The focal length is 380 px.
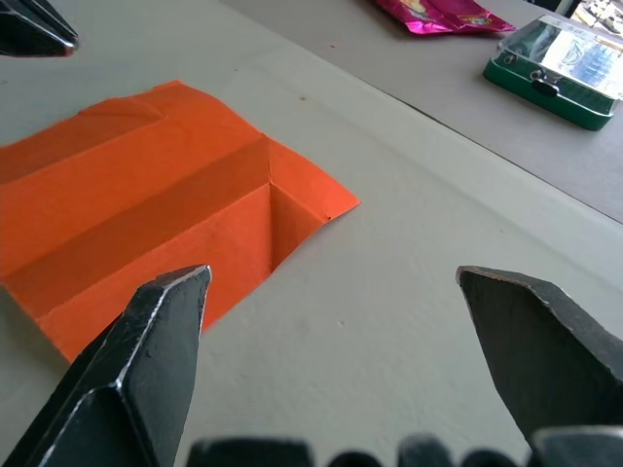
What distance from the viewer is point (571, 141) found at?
10.83 inches

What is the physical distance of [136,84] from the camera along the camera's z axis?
0.23 m

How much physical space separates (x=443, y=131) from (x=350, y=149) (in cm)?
7.3

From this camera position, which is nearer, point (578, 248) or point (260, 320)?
point (260, 320)

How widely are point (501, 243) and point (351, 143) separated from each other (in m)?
0.10

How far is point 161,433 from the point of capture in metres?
0.07

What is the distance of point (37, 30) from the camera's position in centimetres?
14.4

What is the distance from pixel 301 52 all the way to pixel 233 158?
0.13m

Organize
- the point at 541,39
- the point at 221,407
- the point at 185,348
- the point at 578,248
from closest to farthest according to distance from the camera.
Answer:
the point at 185,348, the point at 221,407, the point at 578,248, the point at 541,39

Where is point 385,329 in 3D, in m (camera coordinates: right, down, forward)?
(0.030, 0.040, 0.153)

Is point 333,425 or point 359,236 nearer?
point 333,425

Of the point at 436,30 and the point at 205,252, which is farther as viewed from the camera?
the point at 436,30

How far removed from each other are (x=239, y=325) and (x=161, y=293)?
0.07m

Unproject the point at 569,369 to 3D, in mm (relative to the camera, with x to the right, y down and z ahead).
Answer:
(44, 24, 65)

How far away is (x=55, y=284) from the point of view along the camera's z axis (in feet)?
0.44

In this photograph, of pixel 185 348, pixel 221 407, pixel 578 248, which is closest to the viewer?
pixel 185 348

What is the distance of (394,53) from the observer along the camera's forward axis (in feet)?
1.03

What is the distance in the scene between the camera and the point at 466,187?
0.22 metres

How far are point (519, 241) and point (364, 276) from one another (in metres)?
0.09

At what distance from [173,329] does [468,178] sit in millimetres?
197

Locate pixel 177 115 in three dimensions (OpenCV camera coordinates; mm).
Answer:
(-76, -65, 214)

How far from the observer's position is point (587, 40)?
1.146 ft

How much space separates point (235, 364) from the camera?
5.26 inches
